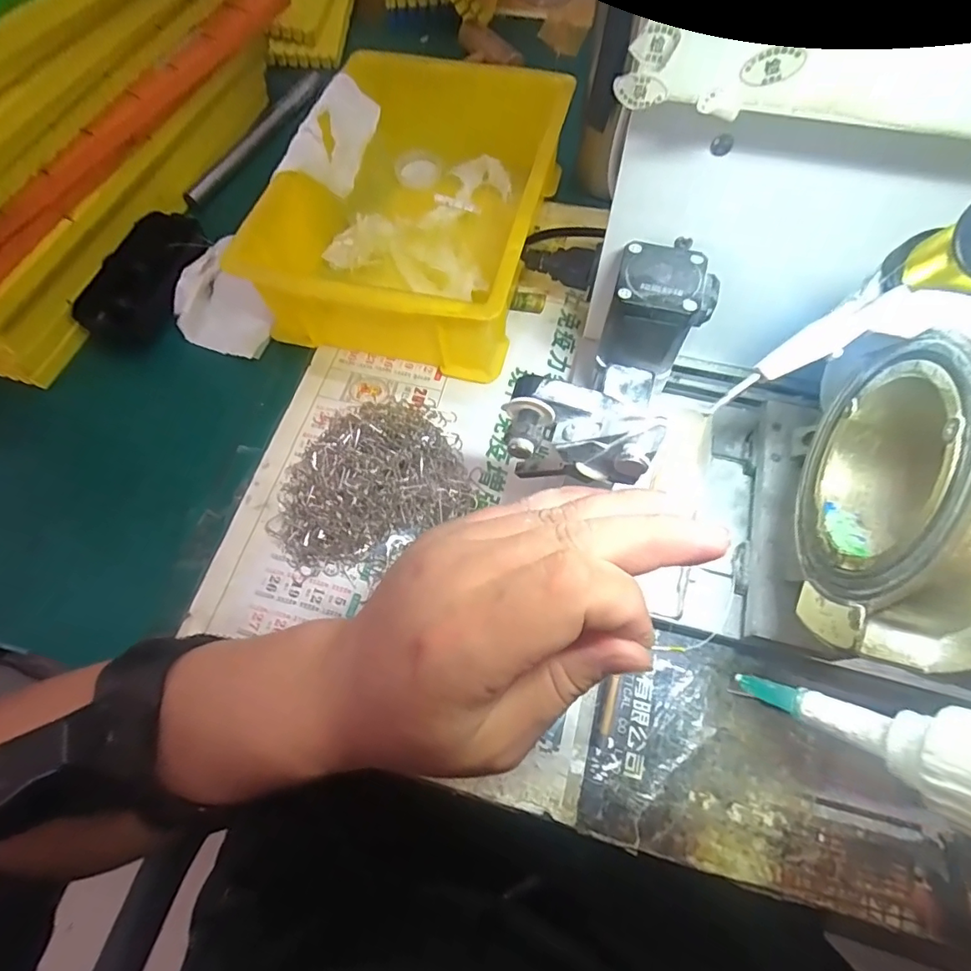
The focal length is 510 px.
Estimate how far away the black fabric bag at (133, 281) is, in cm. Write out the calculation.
Endpoints: (192, 217), (98, 344)
Physical span ≈ 12.0 cm
Span in the image = sqrt((192 - 98)^2 + (344 - 217)^2) = 158 px
Depth = focal length * physical span / span in the image = 510 * 12.0 / 158 = 38.7 cm
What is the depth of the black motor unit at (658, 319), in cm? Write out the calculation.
Endpoints: (689, 240), (655, 379)
Physical span ≈ 7.6 cm
Span in the image = sqrt((689 - 655)^2 + (379 - 240)^2) = 143 px
Depth = focal length * physical span / span in the image = 510 * 7.6 / 143 = 27.1 cm
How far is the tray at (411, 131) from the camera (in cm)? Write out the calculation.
Endpoints: (433, 58), (358, 352)
Physical span ≈ 22.2 cm
Span in the image = sqrt((433 - 358)^2 + (352 - 58)^2) = 303 px
Depth = focal length * physical span / span in the image = 510 * 22.2 / 303 = 37.4 cm
